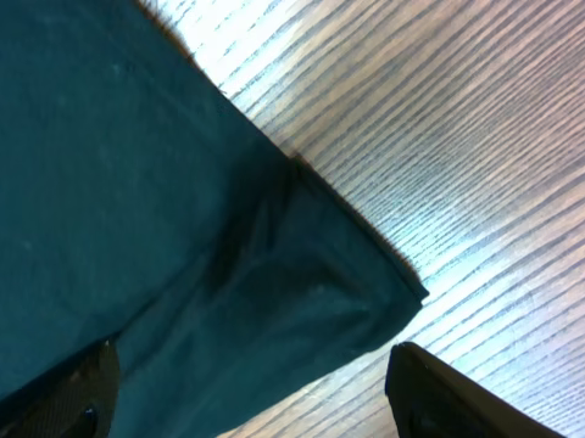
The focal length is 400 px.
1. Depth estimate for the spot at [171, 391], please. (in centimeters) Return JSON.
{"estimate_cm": 24.2}
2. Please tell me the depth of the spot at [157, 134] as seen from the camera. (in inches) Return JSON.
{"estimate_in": 7.3}
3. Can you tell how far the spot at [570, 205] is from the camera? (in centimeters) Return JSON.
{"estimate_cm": 20.3}
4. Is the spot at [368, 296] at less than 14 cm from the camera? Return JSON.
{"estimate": false}
